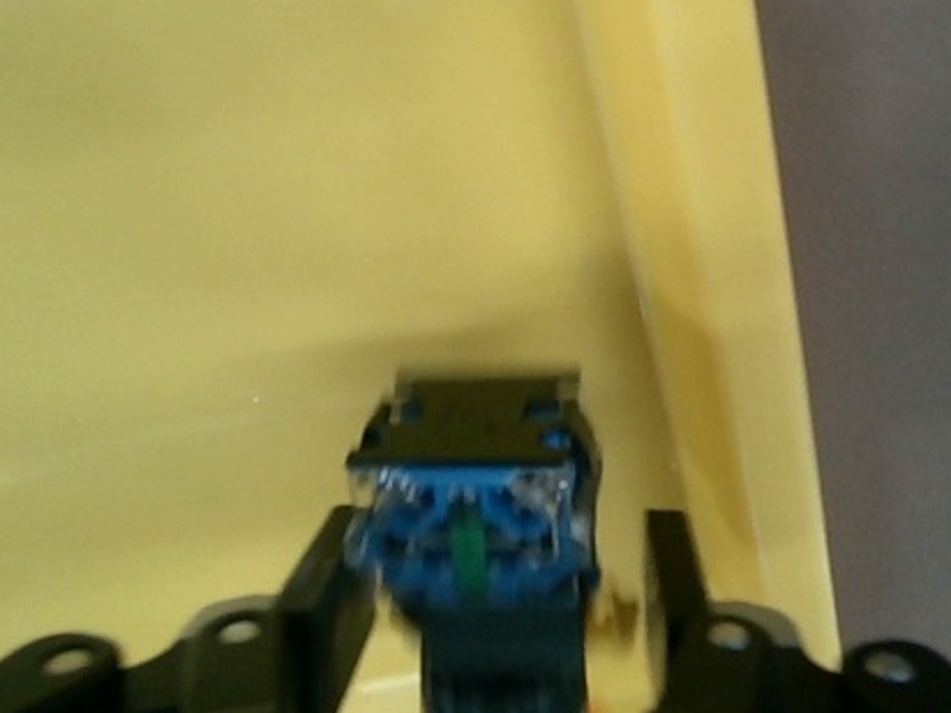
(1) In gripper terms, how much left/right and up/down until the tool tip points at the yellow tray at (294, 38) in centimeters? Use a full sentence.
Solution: To point right at the yellow tray, I need to shift 4 centimetres to the left and 9 centimetres up.
